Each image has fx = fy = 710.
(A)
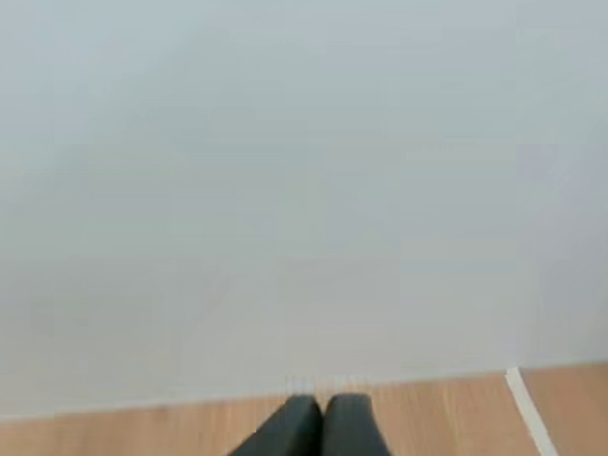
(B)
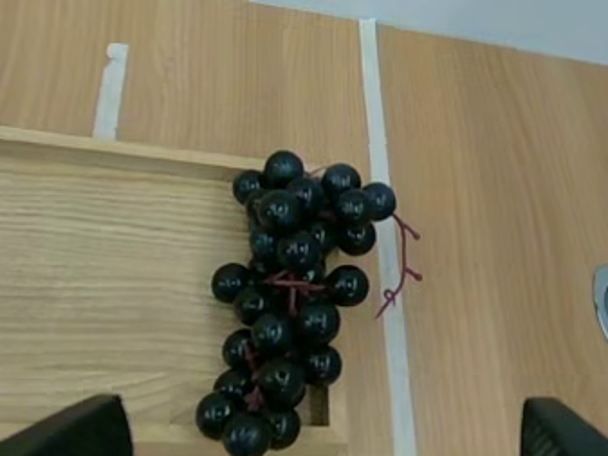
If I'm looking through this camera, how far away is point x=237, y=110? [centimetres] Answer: 44.7
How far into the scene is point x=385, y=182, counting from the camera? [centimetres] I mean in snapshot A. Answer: 49.2
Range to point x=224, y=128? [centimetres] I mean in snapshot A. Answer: 48.0
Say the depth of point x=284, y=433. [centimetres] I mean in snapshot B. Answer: 31.0
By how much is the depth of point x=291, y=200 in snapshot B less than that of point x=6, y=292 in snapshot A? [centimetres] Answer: 19.2
